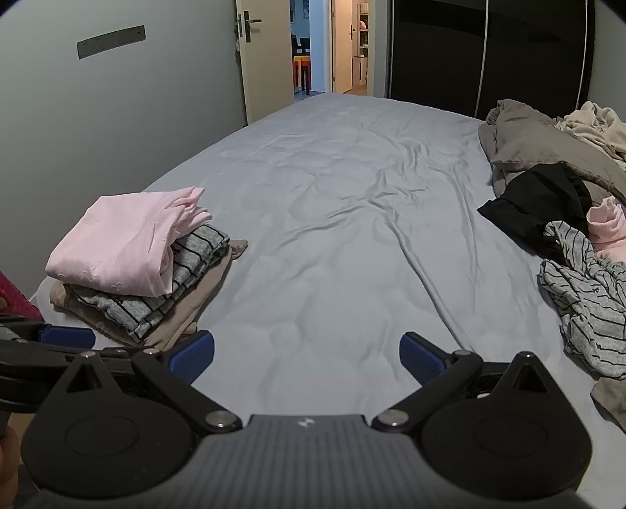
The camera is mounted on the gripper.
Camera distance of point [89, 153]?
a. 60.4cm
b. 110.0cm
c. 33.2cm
b. 110.0cm
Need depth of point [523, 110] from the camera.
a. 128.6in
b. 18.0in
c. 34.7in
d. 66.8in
c. 34.7in
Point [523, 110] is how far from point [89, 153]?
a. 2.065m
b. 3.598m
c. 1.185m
a. 2.065m
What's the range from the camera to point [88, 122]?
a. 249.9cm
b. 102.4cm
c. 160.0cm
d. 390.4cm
b. 102.4cm
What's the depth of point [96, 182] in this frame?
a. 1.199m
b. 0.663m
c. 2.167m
a. 1.199m
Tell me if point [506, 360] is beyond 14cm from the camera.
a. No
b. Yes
b. Yes
